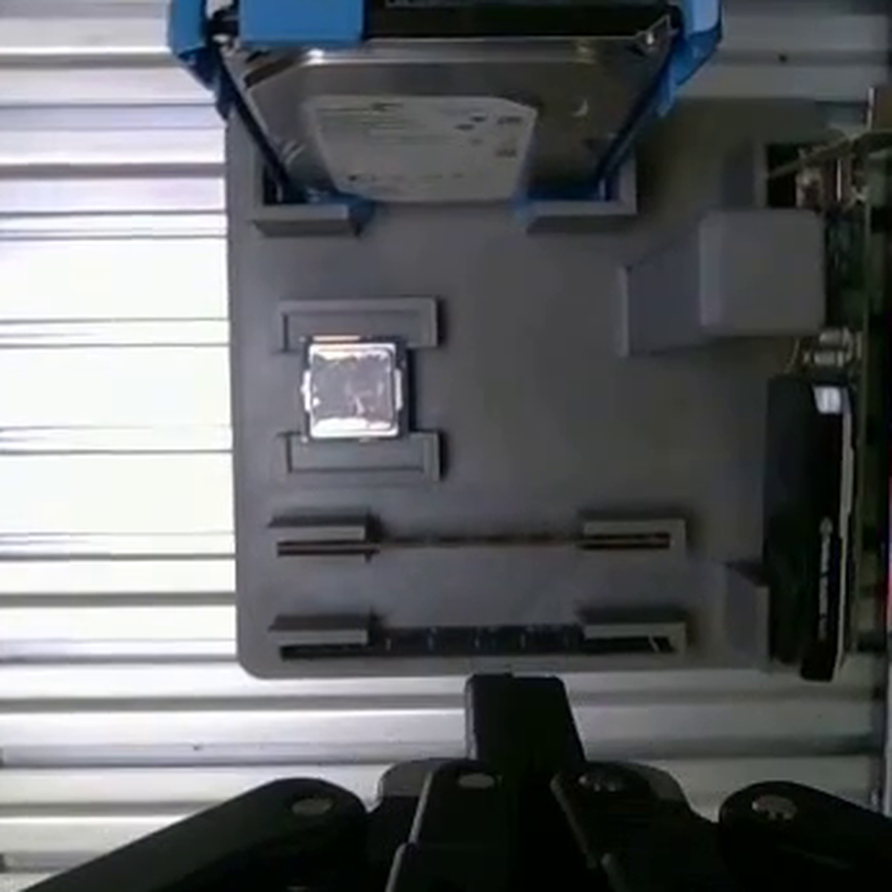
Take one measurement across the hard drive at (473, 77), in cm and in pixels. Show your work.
Actual size ≈ 11.2 cm
Edges: (202, 77), (686, 77)
Size in pixels = 686 − 202 = 484 px
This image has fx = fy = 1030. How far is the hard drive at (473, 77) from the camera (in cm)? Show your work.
Distance = focal length × actual size / size in pixels = 1030 × 11.2 / 484 = 23.8 cm
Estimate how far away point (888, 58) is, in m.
0.37
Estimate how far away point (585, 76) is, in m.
0.23
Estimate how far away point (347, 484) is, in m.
0.36
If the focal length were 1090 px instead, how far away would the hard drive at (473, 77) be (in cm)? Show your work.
Distance = focal length × actual size / size in pixels = 1090 × 11.2 / 484 = 25.2 cm
